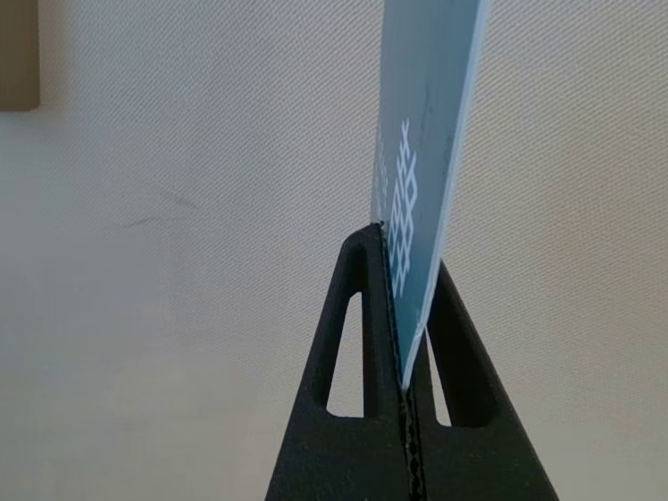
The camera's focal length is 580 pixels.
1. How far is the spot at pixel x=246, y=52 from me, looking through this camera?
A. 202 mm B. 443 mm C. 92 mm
A
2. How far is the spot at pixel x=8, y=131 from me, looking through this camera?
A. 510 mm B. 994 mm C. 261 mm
C
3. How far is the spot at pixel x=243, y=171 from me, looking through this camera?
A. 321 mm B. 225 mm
B
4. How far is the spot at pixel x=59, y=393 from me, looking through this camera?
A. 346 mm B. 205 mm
A
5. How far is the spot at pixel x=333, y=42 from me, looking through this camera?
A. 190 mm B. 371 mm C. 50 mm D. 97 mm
A
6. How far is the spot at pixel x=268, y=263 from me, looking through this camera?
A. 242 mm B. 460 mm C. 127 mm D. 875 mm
A
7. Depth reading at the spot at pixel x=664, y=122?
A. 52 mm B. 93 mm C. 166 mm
C
